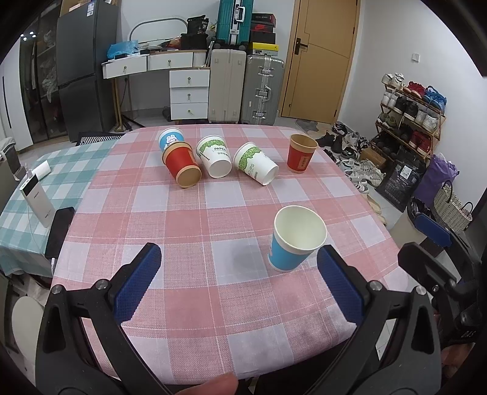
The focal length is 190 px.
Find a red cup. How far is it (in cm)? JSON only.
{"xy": [301, 153], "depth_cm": 43.2}
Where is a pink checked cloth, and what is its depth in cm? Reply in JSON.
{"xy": [213, 212], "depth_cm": 34.9}
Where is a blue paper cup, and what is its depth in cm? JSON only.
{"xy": [296, 240], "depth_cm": 26.5}
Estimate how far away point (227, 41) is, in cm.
131.7
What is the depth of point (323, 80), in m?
2.271
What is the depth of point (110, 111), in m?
1.620
